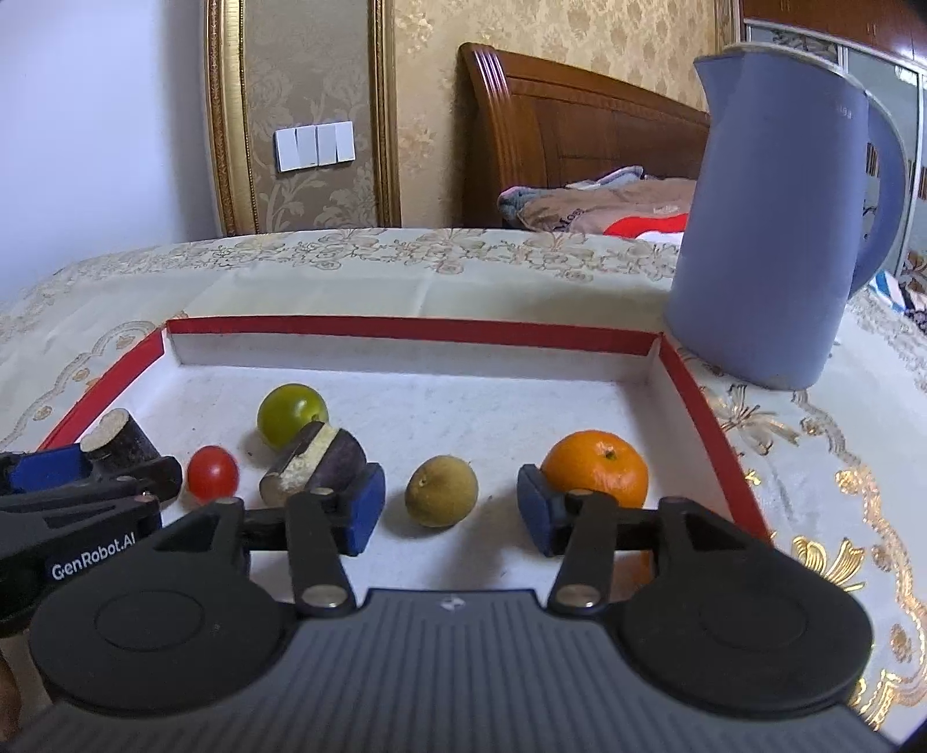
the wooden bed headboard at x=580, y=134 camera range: 118.4 cm
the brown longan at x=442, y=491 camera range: 15.5 cm
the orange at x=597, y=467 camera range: 14.7 cm
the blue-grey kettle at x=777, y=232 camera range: 20.8 cm
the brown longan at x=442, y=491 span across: 2.8 cm
